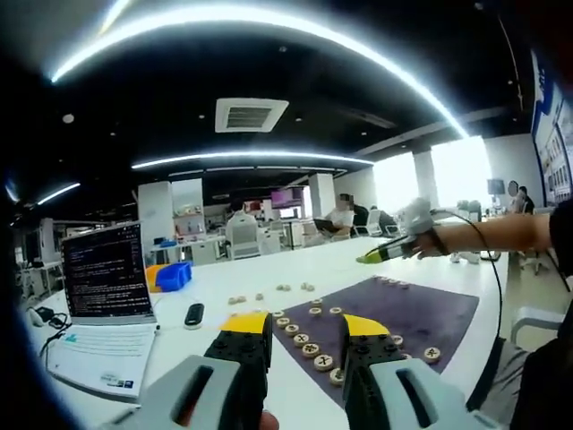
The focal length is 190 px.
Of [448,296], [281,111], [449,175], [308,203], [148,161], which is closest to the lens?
[448,296]

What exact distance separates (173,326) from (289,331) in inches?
11.39

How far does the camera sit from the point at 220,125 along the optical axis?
2314 millimetres

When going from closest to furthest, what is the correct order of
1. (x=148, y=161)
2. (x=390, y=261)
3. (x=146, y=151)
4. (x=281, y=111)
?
(x=390, y=261)
(x=281, y=111)
(x=146, y=151)
(x=148, y=161)

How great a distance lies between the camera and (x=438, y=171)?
381.8 cm

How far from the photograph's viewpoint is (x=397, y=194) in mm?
5032

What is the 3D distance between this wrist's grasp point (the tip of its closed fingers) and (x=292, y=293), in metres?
0.440

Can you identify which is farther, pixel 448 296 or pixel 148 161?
pixel 148 161

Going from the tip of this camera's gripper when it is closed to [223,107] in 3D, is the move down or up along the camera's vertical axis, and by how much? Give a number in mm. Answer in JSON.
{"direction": "up", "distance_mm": 1608}

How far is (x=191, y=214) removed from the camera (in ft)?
11.447

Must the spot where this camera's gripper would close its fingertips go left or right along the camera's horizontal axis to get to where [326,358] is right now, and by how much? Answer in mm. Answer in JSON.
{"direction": "right", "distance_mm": 42}

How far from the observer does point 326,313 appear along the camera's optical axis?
1.315ft

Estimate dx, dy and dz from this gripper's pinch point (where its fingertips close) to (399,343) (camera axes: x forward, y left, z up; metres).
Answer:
(0.107, -0.161, -0.128)

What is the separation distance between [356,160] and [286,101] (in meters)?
3.693

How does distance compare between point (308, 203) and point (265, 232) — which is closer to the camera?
point (265, 232)

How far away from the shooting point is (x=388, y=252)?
0.370 meters

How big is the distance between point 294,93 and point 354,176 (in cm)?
481.8

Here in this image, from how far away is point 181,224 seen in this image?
3352 millimetres

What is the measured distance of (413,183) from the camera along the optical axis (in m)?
4.548

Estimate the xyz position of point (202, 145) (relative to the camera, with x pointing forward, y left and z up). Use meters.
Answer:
(3.099, 1.922, 1.684)

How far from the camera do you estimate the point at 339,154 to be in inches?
194.69

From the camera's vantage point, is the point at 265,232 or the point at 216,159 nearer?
the point at 265,232

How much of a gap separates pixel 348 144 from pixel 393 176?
181.4 cm

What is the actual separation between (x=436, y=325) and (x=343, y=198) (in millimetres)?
2614

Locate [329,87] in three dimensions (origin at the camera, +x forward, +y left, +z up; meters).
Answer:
(2.077, -0.404, 2.019)

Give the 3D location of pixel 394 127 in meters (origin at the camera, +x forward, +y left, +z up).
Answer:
(3.415, -2.118, 2.325)

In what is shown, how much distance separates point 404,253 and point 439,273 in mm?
287
